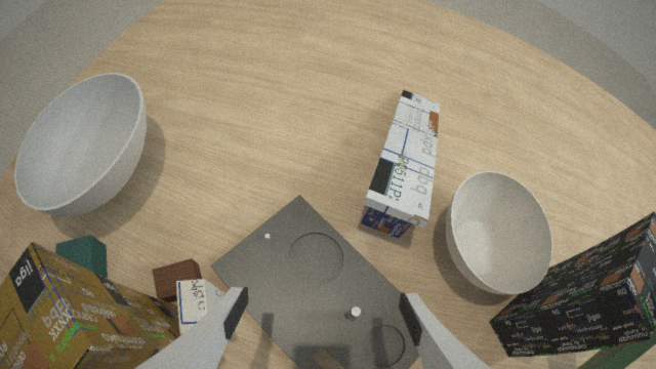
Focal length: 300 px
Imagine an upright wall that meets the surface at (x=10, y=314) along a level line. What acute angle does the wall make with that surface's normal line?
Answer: 0°.
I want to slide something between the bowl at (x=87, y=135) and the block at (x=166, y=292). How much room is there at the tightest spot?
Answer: 3.3 inches.
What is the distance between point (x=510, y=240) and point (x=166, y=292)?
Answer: 13.5 inches.
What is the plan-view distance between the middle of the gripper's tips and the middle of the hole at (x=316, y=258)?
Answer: 2.0 inches.
